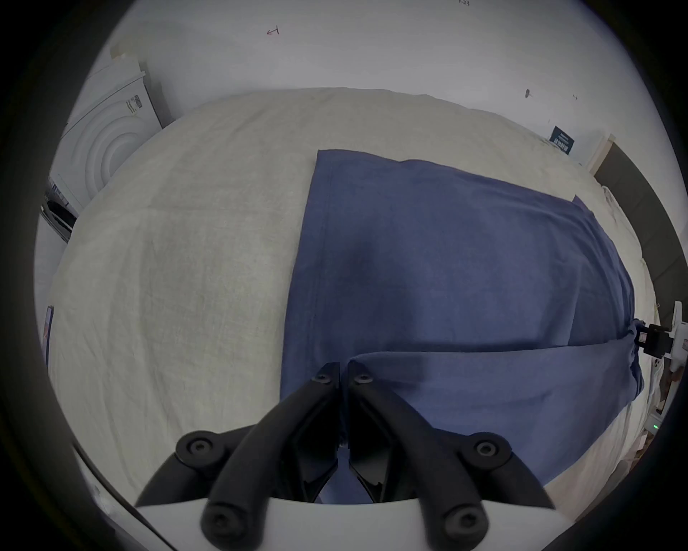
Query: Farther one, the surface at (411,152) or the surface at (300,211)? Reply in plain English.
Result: As for the surface at (411,152) and the surface at (300,211), the farther away is the surface at (411,152).
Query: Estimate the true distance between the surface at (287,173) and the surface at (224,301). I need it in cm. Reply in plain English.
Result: A straight line from the surface at (287,173) to the surface at (224,301) would be 15 centimetres long.
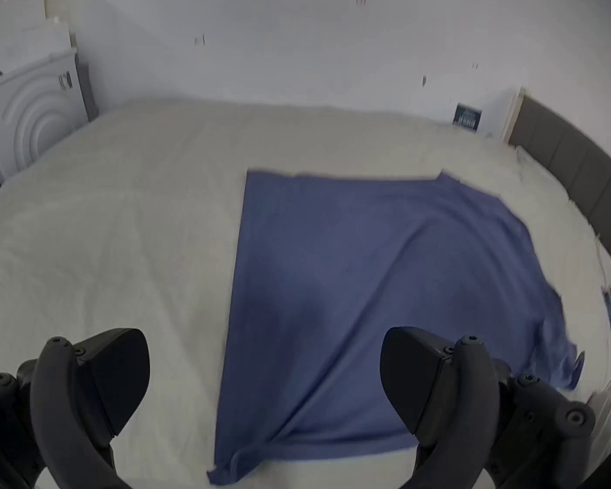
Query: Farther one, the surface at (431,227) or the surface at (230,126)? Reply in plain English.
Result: As for the surface at (431,227) and the surface at (230,126), the farther away is the surface at (230,126).
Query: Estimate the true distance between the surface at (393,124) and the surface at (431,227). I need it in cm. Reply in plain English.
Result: A straight line from the surface at (393,124) to the surface at (431,227) would be 57 centimetres long.
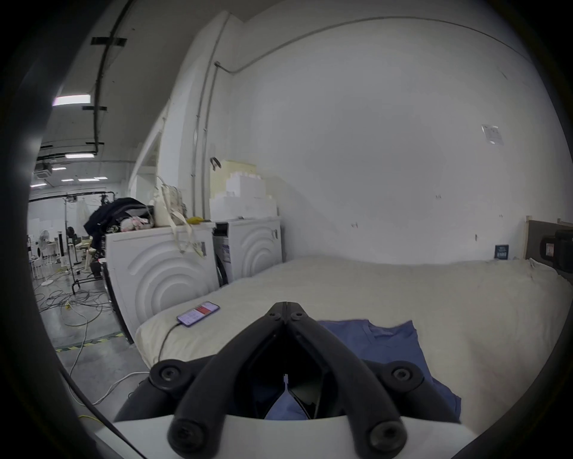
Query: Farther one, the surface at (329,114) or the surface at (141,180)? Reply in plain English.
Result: As for the surface at (329,114) and the surface at (141,180), the farther away is the surface at (141,180).
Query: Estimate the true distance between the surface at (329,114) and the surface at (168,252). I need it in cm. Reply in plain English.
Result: A straight line from the surface at (329,114) to the surface at (168,252) would be 151 centimetres long.
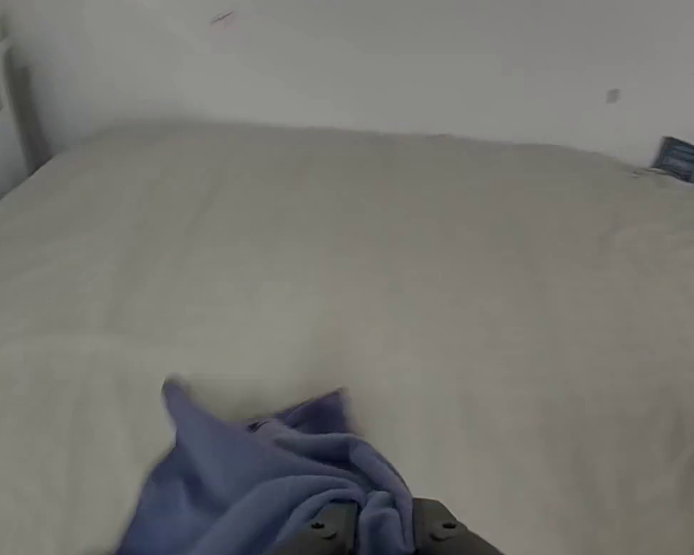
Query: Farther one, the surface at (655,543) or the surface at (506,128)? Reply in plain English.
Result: As for the surface at (655,543) and the surface at (506,128), the farther away is the surface at (506,128).
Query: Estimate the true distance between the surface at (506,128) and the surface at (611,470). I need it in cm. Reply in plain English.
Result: A straight line from the surface at (506,128) to the surface at (611,470) would be 88 centimetres long.
